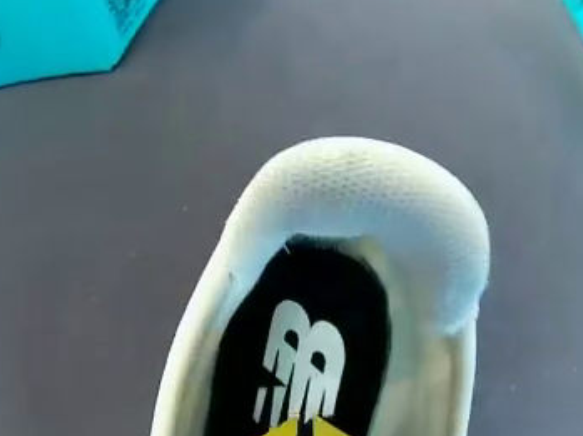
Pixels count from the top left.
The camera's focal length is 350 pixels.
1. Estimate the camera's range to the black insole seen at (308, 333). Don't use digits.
Twelve centimetres
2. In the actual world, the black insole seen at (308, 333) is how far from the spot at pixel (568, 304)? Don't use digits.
Seventeen centimetres
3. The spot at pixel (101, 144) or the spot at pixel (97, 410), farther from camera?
The spot at pixel (101, 144)
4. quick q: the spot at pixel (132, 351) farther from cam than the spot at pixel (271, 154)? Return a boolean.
False
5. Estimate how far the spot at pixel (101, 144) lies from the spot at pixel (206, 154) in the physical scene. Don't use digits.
Seven centimetres
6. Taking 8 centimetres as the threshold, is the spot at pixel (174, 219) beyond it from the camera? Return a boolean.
True
